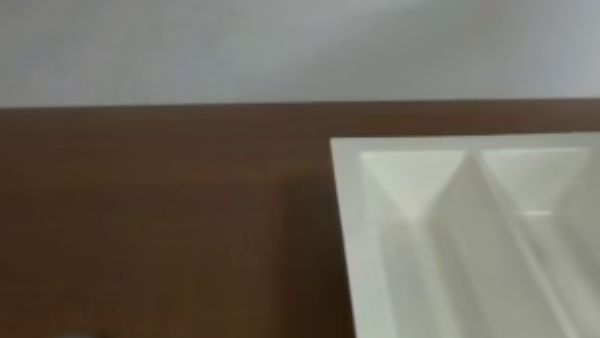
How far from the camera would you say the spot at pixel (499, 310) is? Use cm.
It's roughly 34.8 cm from the lens.
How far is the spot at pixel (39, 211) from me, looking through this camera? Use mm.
Around 462 mm.
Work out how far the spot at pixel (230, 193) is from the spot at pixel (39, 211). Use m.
Close to 0.133 m.
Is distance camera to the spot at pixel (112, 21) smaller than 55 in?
Yes
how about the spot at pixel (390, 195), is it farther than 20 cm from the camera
Yes
